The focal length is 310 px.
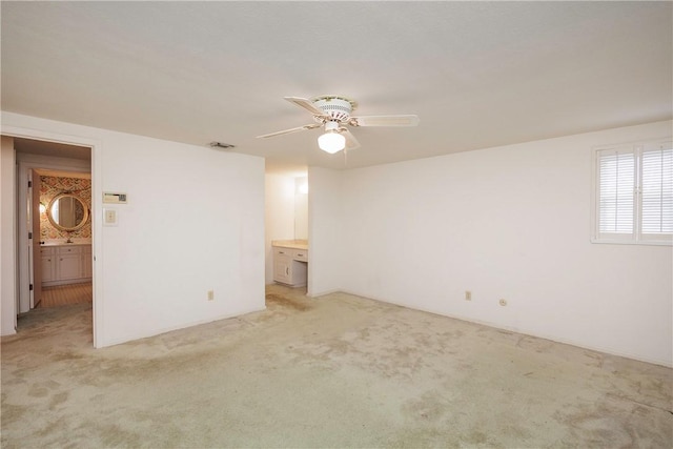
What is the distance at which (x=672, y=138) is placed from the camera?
2.91 metres

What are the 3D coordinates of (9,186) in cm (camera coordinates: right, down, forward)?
(-394, -46, 373)

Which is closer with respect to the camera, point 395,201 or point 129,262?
point 129,262

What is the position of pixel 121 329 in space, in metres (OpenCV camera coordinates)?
(-2.39, 1.17, 3.44)

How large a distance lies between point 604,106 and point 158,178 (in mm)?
4498

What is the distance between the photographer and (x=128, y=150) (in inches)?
137

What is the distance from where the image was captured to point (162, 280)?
376 cm

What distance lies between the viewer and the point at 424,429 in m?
2.05

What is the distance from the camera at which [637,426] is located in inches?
82.0

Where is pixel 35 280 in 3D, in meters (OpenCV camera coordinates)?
(-4.71, 0.87, 4.84)

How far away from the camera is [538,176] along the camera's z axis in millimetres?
3621

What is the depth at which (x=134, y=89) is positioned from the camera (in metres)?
2.24

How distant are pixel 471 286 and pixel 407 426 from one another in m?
2.57

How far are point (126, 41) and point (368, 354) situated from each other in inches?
122

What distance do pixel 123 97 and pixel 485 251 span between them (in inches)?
165

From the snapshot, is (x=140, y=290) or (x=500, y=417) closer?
(x=500, y=417)

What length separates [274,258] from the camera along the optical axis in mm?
6344

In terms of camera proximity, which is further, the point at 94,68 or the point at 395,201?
the point at 395,201

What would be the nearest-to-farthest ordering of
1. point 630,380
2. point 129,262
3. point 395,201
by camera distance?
point 630,380 < point 129,262 < point 395,201

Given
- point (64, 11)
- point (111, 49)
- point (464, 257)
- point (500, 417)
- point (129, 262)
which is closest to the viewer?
point (64, 11)

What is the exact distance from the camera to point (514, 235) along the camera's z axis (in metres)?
3.83

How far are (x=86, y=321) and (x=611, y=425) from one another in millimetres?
5526

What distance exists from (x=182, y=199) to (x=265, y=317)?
1918mm
